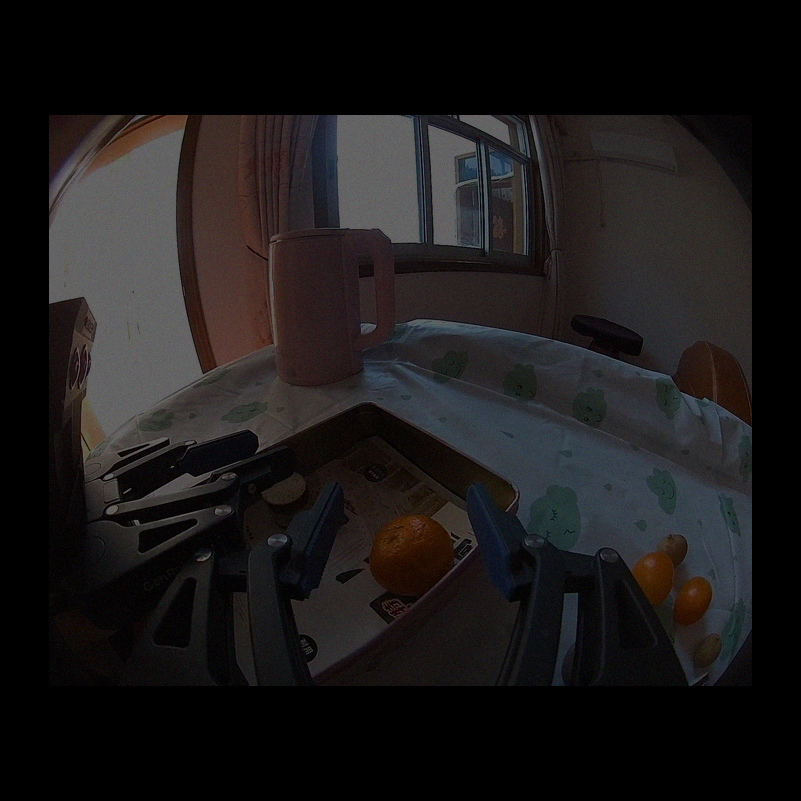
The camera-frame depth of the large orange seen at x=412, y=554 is 12.1cm.
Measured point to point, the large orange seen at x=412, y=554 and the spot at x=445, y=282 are 144.3cm apart.
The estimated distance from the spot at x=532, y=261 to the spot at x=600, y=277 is 62.4cm.
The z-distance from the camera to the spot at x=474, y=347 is 34.1cm.
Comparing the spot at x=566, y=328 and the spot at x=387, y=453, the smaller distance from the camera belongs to the spot at x=387, y=453.
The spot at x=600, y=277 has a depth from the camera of 157.3cm.
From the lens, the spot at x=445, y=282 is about 130.5cm away.
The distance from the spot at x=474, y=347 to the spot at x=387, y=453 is 19.9cm.
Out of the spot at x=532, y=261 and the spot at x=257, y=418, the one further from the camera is the spot at x=532, y=261.
